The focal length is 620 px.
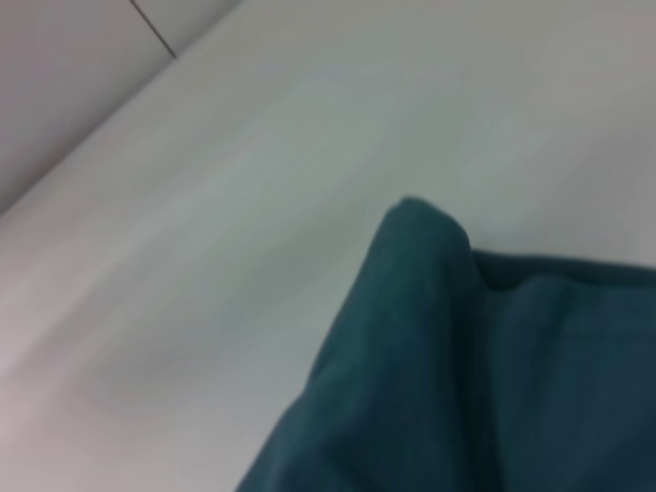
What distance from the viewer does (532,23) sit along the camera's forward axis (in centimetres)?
39.6

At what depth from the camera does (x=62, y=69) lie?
675 mm

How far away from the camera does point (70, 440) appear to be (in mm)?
359

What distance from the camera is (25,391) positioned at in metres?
0.418

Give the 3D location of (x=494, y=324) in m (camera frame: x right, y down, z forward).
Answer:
(0.065, 0.031, 0.250)

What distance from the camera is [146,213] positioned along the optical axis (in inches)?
19.68

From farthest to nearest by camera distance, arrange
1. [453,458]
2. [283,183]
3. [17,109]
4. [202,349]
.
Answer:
[17,109] → [283,183] → [202,349] → [453,458]

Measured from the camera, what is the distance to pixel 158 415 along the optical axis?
332 millimetres

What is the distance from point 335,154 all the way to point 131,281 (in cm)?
16.9

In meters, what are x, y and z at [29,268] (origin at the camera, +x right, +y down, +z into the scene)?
(-0.264, 0.017, 0.544)

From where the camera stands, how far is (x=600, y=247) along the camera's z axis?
0.259 meters

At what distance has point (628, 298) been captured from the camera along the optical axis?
0.232 m

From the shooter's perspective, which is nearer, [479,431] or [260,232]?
[479,431]

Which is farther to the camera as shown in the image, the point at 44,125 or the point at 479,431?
the point at 44,125

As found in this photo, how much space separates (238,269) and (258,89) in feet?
0.733

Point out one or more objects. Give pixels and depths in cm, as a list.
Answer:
- shirt (492, 390): 23.4 cm

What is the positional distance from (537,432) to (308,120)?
1.004 ft

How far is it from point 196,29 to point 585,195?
0.586m
